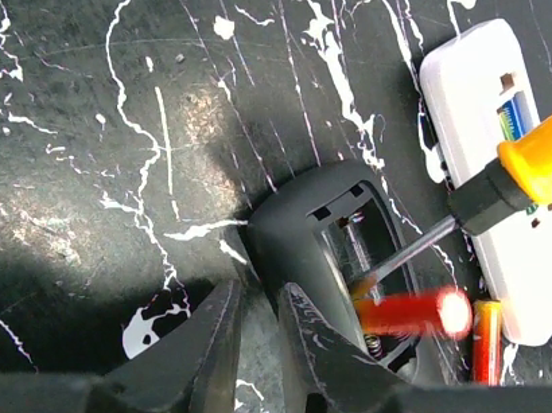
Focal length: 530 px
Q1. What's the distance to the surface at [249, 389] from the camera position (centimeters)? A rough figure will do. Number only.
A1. 16

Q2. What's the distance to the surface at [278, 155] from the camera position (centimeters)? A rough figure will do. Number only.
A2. 16

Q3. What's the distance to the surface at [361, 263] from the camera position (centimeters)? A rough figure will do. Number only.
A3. 17

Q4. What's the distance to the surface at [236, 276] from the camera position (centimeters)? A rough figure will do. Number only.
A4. 15

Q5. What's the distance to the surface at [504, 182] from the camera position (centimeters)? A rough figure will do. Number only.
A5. 13

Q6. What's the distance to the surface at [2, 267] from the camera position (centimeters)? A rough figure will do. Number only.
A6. 12

